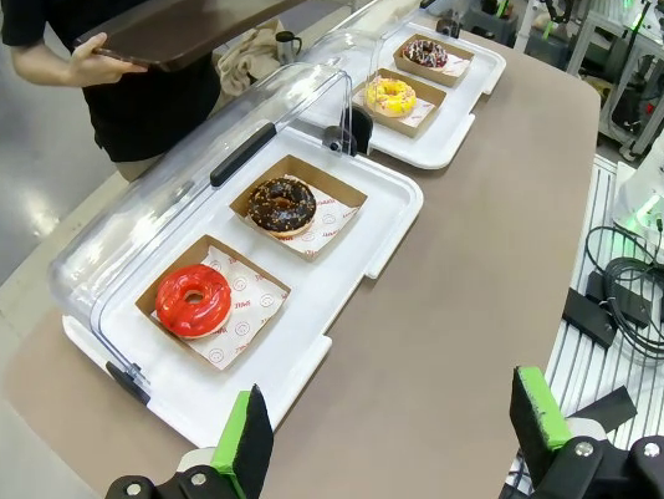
| the point at (205, 351) range from camera | 50 centimeters. |
| the point at (658, 406) z distance from camera | 62 centimeters. |
| the point at (529, 20)–the point at (502, 20) distance | 22 centimeters. |
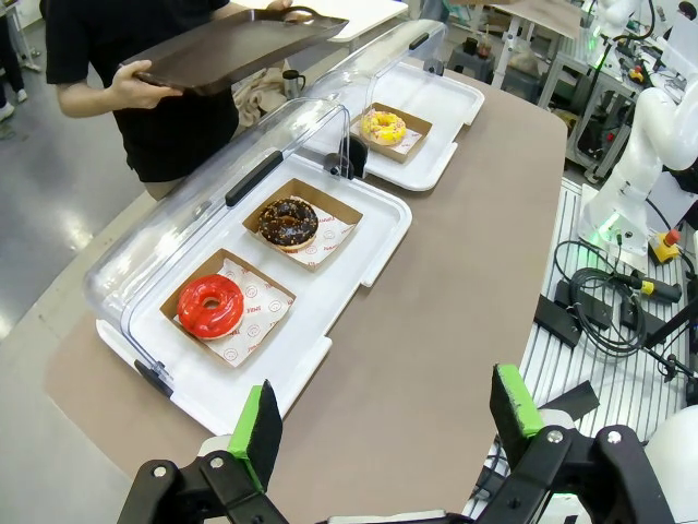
| the point at (484, 78) range from camera | 221 centimeters. |
| the point at (314, 85) z distance from camera | 59 centimeters. |
| the point at (314, 85)–the point at (485, 66) distance | 205 centimeters. |
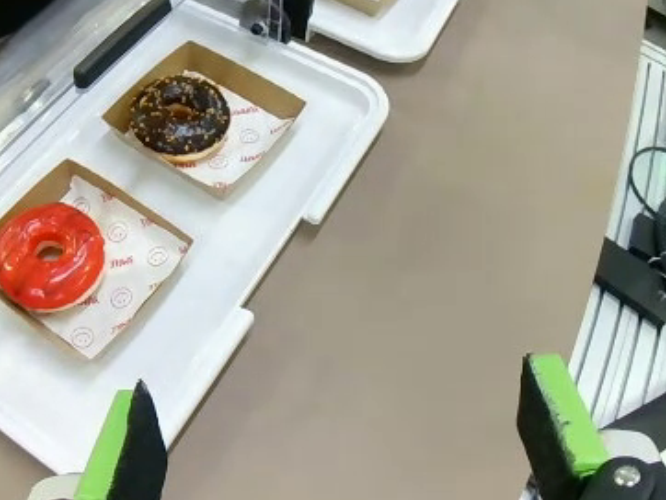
| the point at (297, 344) range from camera | 52 centimeters. |
| the point at (160, 26) z distance from camera | 67 centimeters. |
| the point at (398, 250)–the point at (254, 445) distance | 21 centimeters. |
